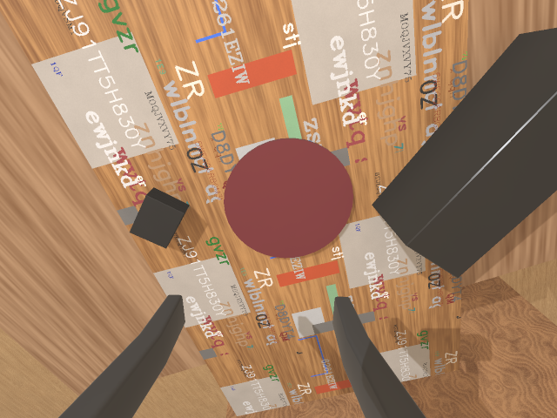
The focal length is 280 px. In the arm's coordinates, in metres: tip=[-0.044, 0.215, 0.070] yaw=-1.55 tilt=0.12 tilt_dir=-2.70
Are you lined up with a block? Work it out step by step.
Block: at (158, 218)
Going straight down, the gripper lands at: (261, 224)
Gap right in the image ≈ -0.075 m
Gap up in the image ≈ 0.013 m
Image right, in the arm's axes = (cos(yaw), sin(yaw)) = (cos(-1.55), sin(-1.55)) = (0.021, -1.000)
Image up, in the arm's axes = (-sin(yaw), cos(yaw)) = (1.000, 0.021)
Move = gap right × image right + gap up × image up = -0.075 × (0.021, -1.000) + 0.013 × (1.000, 0.021) = (0.011, 0.075) m
Target = tip + move = (-0.044, 0.215) + (0.011, 0.075) = (-0.033, 0.290) m
Length of the move = √(0.011² + 0.075²) = 0.076 m
Lined up (within 0.02 m)? 0.076 ≥ 0.02, so no
